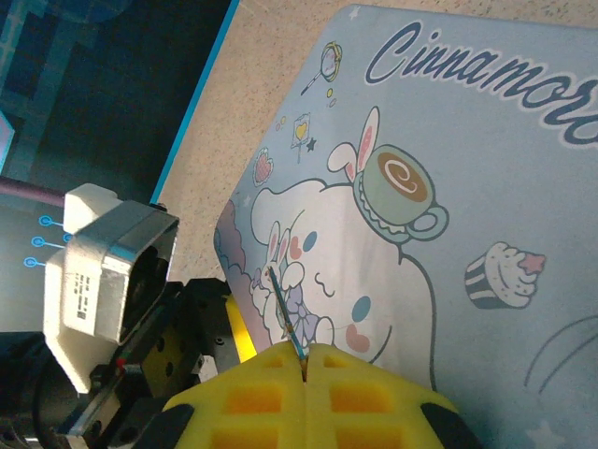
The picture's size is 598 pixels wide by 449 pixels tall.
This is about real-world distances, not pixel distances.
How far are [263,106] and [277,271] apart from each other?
0.271 meters

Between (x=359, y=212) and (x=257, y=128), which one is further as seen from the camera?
(x=257, y=128)

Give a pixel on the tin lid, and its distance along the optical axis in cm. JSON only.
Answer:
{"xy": [448, 186], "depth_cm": 9.2}

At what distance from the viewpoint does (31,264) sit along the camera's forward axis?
23.00 inches

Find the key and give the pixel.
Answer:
[284,313]

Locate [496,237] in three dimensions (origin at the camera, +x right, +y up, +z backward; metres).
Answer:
(0.043, -0.002, -0.079)

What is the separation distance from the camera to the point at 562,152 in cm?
7.3

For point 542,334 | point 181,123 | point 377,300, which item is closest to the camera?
point 542,334

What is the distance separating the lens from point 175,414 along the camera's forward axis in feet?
0.200

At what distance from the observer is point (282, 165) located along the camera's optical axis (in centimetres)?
15.9

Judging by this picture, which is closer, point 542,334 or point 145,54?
point 542,334

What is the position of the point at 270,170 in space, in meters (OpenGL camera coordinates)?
(-0.013, 0.026, -0.165)

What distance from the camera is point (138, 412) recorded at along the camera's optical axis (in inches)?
5.34

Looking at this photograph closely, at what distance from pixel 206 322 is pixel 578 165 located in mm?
174

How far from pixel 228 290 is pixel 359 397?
0.131 metres

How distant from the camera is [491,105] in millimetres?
88

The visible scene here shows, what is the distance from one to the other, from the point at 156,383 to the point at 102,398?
0.023m

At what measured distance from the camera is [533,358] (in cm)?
6.8

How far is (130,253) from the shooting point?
4.94 inches
